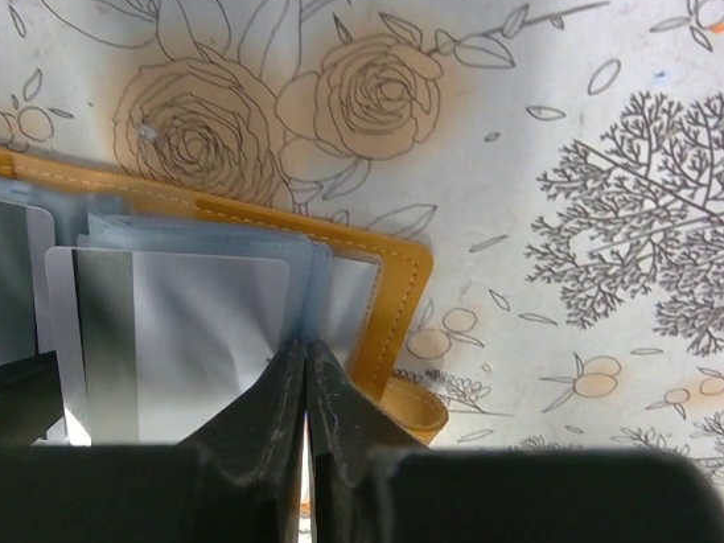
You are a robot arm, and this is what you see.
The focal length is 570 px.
For this image, determine the depth of pixel (274, 448).
A) 11.5 centimetres
B) 3.6 centimetres
C) 7.8 centimetres
D) 5.3 centimetres
C
Depth to pixel (548, 17), please.
A) 29.1 centimetres
B) 11.2 centimetres
C) 7.0 centimetres
D) 18.1 centimetres
B
Can you tell how far pixel (60, 338) is from the camera?
A) 13.7 centimetres
B) 8.3 centimetres
A
whats closer to the camera pixel (492, 9) or pixel (517, 287)
A) pixel (517, 287)
B) pixel (492, 9)
B
In this picture, how far from the camera is pixel (702, 301)?
A) 7.4 centimetres
B) 3.7 centimetres
C) 14.6 centimetres
C
I want to know how far pixel (548, 17) is from pixel (492, 9).
A) 4.0 centimetres
B) 2.1 centimetres
C) 1.1 centimetres
C
